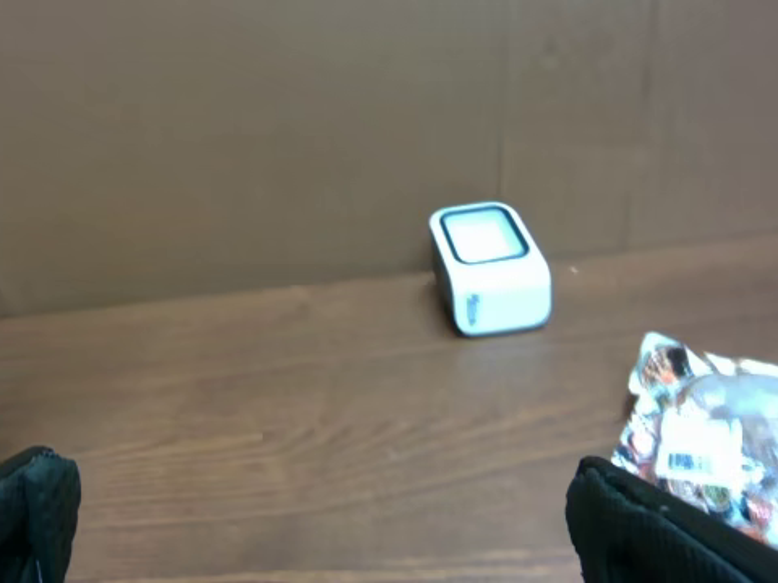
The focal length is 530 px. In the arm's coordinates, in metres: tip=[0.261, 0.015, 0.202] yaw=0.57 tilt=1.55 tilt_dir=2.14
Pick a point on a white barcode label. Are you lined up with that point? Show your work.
White barcode label: pixel (701, 442)
Where the gripper would land if it went straight down: below the picture
Error right in the picture ≈ 0.213 m
Error up in the picture ≈ 0.170 m
Picture right, in the arm's axes = (cos(yaw), sin(yaw)) = (cos(0.57), sin(0.57)) = (0.842, 0.540)
Picture up, in the arm's axes = (-sin(yaw), cos(yaw)) = (-0.540, 0.842)
Move = error right * picture right + error up * picture up = 0.213 * (0.842, 0.540) + 0.170 * (-0.540, 0.842) = (0.088, 0.258) m
New position = tip + move = (0.261, 0.015) + (0.088, 0.258) = (0.349, 0.273) m
Distance to move = sqrt(0.088^2 + 0.258^2) = 0.273 m
Lined up (within 0.02 m)? 0.273 >= 0.02, so no
